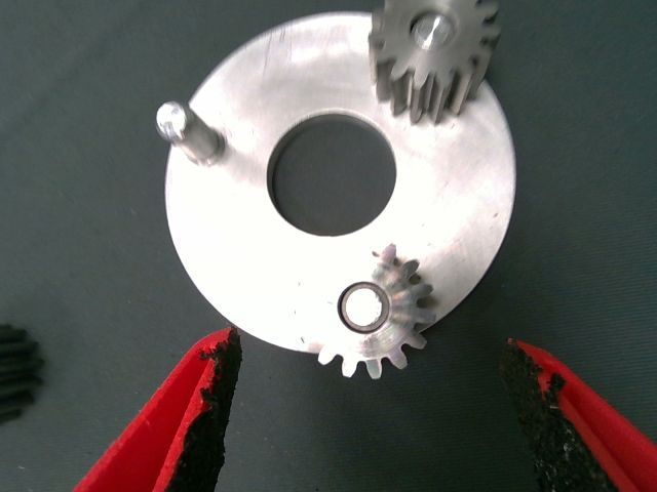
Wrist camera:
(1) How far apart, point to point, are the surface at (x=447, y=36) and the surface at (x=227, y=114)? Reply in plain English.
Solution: Roughly 0.088m.
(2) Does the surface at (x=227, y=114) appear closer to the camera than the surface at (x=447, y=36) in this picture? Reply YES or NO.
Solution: NO
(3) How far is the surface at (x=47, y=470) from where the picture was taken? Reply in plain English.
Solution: Roughly 0.159m from the viewpoint.
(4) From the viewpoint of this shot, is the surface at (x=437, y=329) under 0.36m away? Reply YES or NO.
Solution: YES
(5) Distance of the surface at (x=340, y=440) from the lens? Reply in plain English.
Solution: 0.147m from the camera.
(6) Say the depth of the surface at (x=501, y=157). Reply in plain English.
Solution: I'd say 0.148m.
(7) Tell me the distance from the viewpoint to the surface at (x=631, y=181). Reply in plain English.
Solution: That's 0.148m.
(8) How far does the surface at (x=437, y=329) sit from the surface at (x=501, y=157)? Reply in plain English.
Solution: roughly 0.069m
